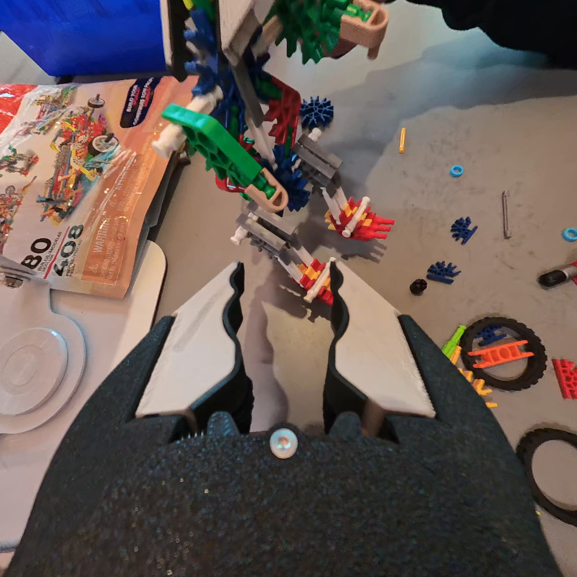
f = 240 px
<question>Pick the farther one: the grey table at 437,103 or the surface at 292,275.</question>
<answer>That's the grey table at 437,103.</answer>
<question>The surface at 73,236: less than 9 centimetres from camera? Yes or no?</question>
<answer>No</answer>
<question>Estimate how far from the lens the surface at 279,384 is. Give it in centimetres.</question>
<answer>16.7 centimetres from the camera.</answer>
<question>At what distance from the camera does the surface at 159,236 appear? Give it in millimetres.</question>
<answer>Around 217 millimetres.</answer>
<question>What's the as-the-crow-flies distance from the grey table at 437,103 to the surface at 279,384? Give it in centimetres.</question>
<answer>Roughly 28.7 centimetres in a straight line.</answer>
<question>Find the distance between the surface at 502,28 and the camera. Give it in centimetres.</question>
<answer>Its depth is about 19.1 centimetres.</answer>
